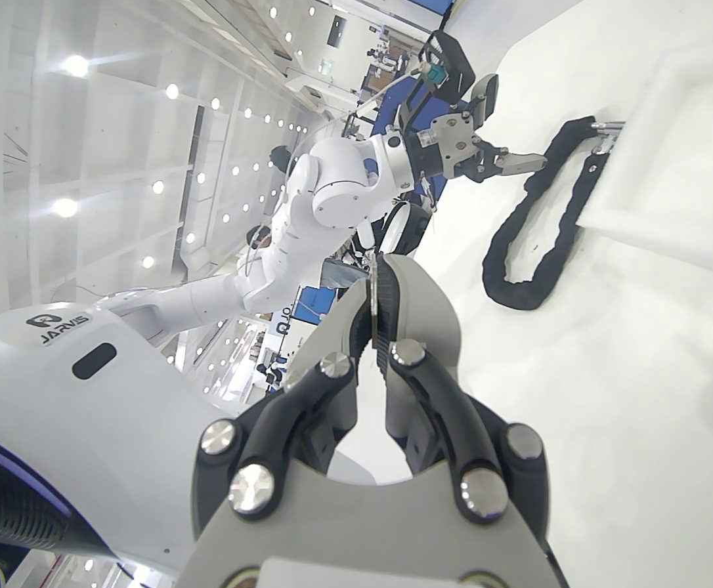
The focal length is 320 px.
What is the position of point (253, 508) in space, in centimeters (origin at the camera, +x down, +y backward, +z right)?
(3.7, -5.4, -1.8)

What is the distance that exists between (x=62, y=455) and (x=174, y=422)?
0.429 ft

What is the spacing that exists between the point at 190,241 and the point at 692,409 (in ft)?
20.27

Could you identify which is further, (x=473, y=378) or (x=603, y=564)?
(x=473, y=378)

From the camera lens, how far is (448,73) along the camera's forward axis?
0.27 metres

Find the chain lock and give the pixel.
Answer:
(525,254)

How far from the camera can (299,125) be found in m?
6.29

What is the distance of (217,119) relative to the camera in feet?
16.13

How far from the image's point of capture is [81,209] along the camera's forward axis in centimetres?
334.7

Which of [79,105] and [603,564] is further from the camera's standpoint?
[79,105]

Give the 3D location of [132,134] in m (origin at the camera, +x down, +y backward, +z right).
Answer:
(-1.950, -3.604, -2.742)

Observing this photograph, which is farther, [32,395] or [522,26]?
[522,26]

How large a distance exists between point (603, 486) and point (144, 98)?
5.02 m

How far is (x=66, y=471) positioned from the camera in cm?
31.2

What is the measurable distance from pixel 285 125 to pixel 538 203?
271.83 inches

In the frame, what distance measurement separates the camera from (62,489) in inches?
12.09

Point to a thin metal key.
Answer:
(375, 310)

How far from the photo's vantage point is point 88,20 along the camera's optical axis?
8.427 ft

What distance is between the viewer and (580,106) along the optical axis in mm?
389
